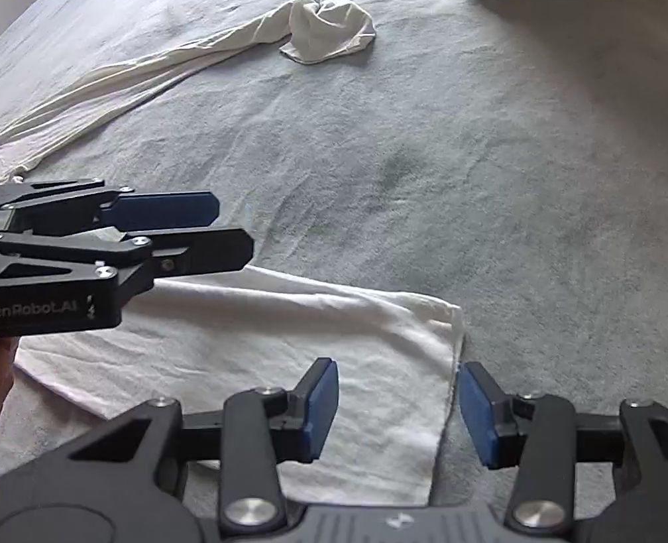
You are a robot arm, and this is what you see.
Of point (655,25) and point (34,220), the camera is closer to point (34,220).
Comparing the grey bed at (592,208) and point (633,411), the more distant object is the grey bed at (592,208).
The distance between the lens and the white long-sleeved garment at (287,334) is 23.0 centimeters.
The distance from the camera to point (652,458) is 5.9 centimeters.
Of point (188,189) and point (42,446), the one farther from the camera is point (188,189).
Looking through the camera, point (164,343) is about 25.7 centimeters away.
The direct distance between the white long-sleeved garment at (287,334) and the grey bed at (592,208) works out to 15.6 centimeters.
